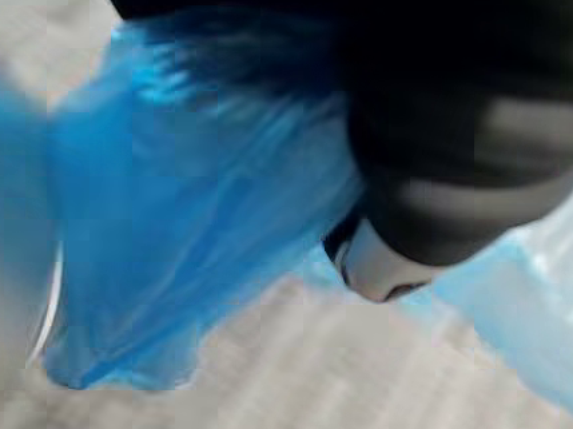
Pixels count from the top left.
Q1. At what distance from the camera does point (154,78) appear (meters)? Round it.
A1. about 0.09 meters

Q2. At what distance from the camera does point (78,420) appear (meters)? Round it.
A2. about 0.50 meters

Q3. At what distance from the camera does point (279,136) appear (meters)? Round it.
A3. about 0.08 meters

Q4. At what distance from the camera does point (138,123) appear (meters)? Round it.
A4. about 0.10 meters

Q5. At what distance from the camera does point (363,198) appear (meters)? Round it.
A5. about 0.08 meters

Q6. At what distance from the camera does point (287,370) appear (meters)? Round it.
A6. about 0.59 meters

